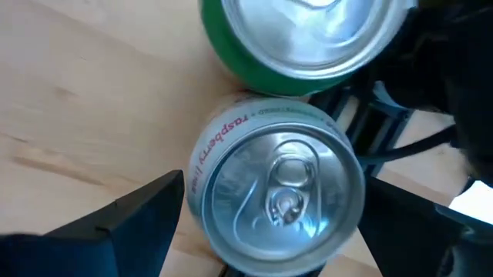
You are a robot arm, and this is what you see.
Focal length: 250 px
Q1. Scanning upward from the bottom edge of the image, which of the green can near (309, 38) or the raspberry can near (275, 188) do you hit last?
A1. the green can

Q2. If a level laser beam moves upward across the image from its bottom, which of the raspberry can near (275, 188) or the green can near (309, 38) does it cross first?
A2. the raspberry can

